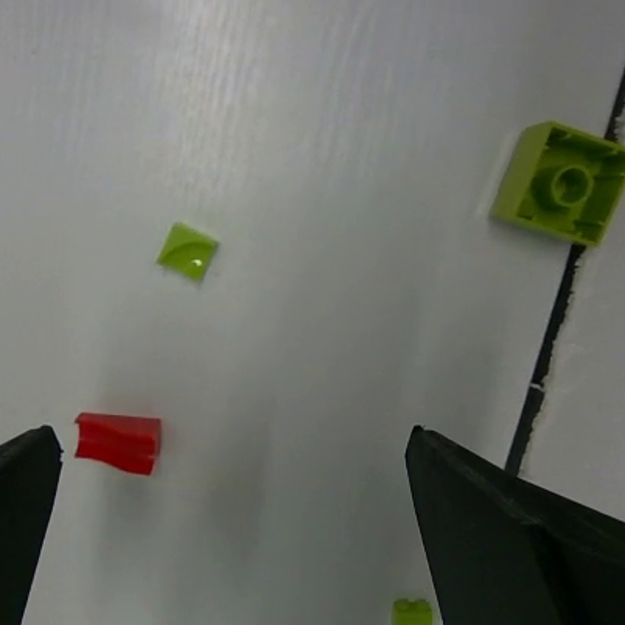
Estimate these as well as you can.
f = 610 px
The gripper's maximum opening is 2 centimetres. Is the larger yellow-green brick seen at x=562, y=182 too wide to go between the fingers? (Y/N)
Y.
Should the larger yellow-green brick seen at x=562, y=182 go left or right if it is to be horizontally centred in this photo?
left
